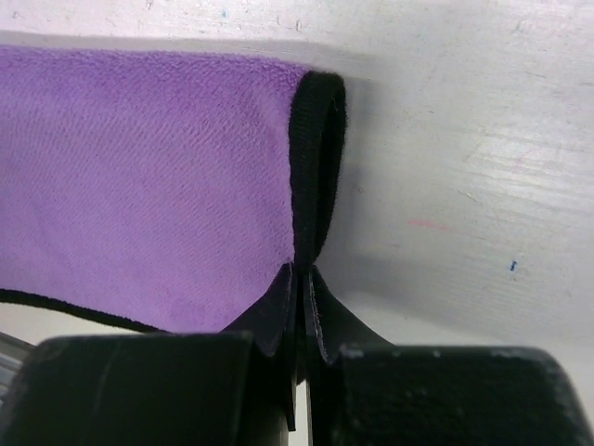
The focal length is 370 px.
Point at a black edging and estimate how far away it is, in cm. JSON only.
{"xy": [318, 107], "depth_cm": 10.9}
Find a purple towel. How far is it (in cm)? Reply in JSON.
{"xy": [168, 177], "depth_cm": 14.7}
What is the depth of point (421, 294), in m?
0.14
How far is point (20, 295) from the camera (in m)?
0.23
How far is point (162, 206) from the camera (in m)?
0.16
